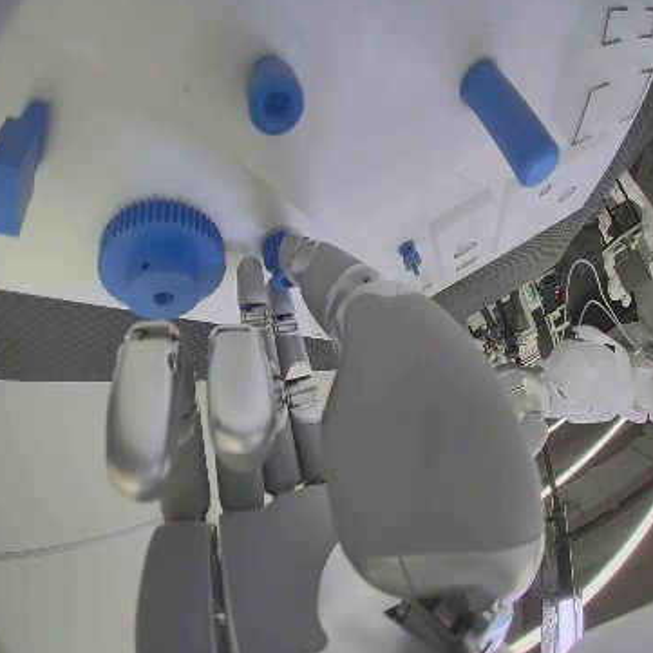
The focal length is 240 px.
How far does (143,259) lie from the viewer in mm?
84

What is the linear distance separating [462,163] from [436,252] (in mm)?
94

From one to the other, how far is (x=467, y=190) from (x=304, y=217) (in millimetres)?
113

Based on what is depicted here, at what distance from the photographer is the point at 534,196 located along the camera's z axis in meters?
0.157

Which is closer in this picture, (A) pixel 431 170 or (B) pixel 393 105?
(B) pixel 393 105

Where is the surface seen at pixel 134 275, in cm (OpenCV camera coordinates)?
(-7.9, -1.7, 8.4)

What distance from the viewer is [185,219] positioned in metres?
0.089

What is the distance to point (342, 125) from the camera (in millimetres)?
75

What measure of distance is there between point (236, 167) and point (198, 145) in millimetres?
18

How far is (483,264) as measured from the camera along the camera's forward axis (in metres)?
0.272

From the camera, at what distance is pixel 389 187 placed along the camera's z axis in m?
0.109

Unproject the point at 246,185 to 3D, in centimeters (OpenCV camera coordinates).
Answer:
(-3.5, -4.9, 9.7)

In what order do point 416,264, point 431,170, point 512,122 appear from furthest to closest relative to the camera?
point 416,264 > point 431,170 > point 512,122

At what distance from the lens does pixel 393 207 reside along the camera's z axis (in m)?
0.142

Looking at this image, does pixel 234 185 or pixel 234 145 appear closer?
pixel 234 145

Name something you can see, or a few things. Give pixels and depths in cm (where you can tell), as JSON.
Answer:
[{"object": "blue gear", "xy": [158, 254], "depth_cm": 8.7}, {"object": "board", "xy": [388, 15]}, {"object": "cylinder", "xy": [511, 120], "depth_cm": 5.2}, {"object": "blue block", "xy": [15, 163]}]

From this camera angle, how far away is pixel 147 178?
0.072 m

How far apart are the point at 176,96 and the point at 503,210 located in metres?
0.233
